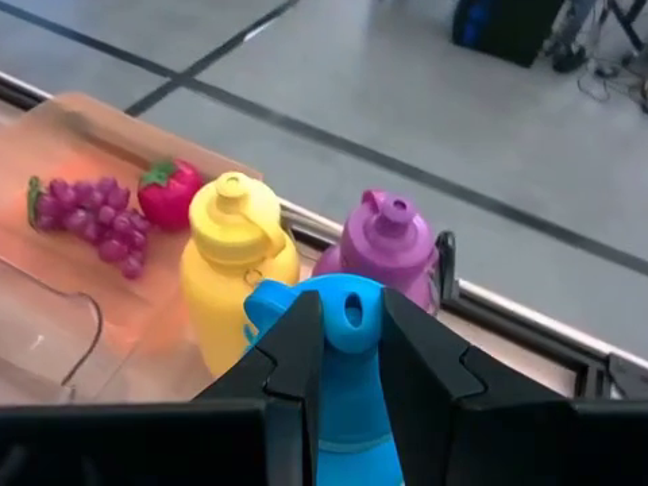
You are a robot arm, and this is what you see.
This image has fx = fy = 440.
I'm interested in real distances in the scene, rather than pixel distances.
The estimated distance from the point at (417, 185) to the point at (57, 359) is 1.6 meters.
Looking through the camera, the point at (647, 95) is about 2.3 meters away.
The image puts the point at (380, 88) at a depth of 2.2 meters.
The distance from the camera to the point at (585, 35) is 2.5 meters.
The depth of the point at (57, 359) is 0.3 meters.
Looking through the camera, the point at (405, 112) is about 2.1 meters away.
Between the point at (417, 185) and the point at (427, 31), the one that comes first in depth is the point at (417, 185).
